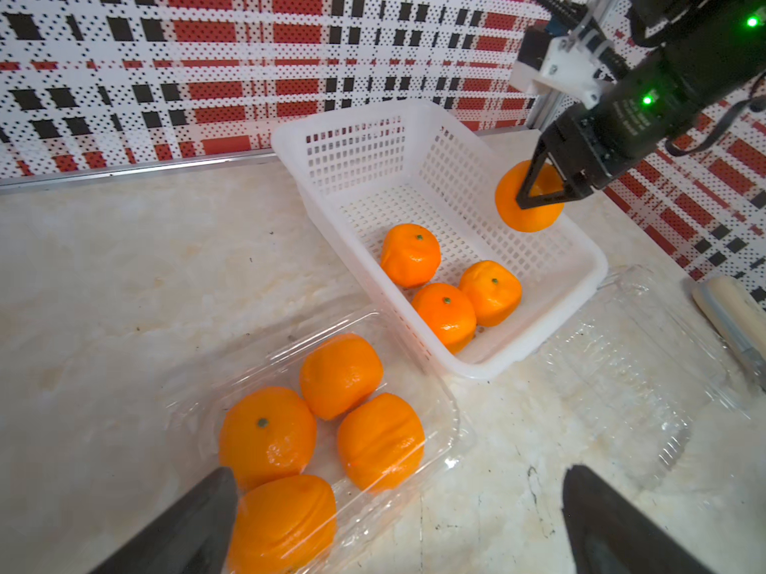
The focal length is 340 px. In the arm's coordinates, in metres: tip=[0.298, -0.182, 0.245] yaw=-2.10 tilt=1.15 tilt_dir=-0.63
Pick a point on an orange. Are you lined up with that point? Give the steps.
Orange: pixel (381, 437)
Going straight down, the gripper lands at: (336, 547)
Gap right in the picture ≈ 0.026 m
Gap up in the picture ≈ 0.067 m
Picture right, in the arm's axes = (cos(yaw), sin(yaw)) = (cos(-2.10), sin(-2.10)) = (-0.505, -0.863)
Picture up, in the arm's axes = (-sin(yaw), cos(yaw)) = (0.863, -0.505)
Move = gap right × picture right + gap up × picture up = 0.026 × (-0.505, -0.863) + 0.067 × (0.863, -0.505) = (0.045, -0.056) m
Goal = tip + move = (0.298, -0.182) + (0.045, -0.056) = (0.343, -0.238) m
Length of the move = √(0.045² + (-0.056)²) = 0.072 m
Lined up (within 0.02 m)? 0.072 ≥ 0.02, so no
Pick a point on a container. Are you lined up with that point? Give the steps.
Container: pixel (265, 364)
Going straight down, the gripper lands at: (336, 547)
Gap right in the picture ≈ -0.086 m
Gap up in the picture ≈ 0.141 m
Picture right, in the arm's axes = (cos(yaw), sin(yaw)) = (cos(-2.10), sin(-2.10)) = (-0.505, -0.863)
Picture up, in the arm's axes = (-sin(yaw), cos(yaw)) = (0.863, -0.505)
Move = gap right × picture right + gap up × picture up = -0.086 × (-0.505, -0.863) + 0.141 × (0.863, -0.505) = (0.165, 0.003) m
Goal = tip + move = (0.298, -0.182) + (0.165, 0.003) = (0.463, -0.179) m
Length of the move = √(0.165² + 0.003²) = 0.165 m
Lined up (within 0.02 m)? 0.165 ≥ 0.02, so no
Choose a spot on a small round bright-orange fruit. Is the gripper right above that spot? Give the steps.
Small round bright-orange fruit: pixel (269, 430)
Going straight down, the gripper lands at: (336, 547)
Gap right in the picture ≈ -0.062 m
Gap up in the picture ≈ 0.064 m
Picture right, in the arm's axes = (cos(yaw), sin(yaw)) = (cos(-2.10), sin(-2.10)) = (-0.505, -0.863)
Picture up, in the arm's axes = (-sin(yaw), cos(yaw)) = (0.863, -0.505)
Move = gap right × picture right + gap up × picture up = -0.062 × (-0.505, -0.863) + 0.064 × (0.863, -0.505) = (0.087, 0.021) m
Goal = tip + move = (0.298, -0.182) + (0.087, 0.021) = (0.385, -0.161) m
Length of the move = √(0.087² + 0.021²) = 0.089 m
Lined up (within 0.02 m)? 0.089 ≥ 0.02, so no
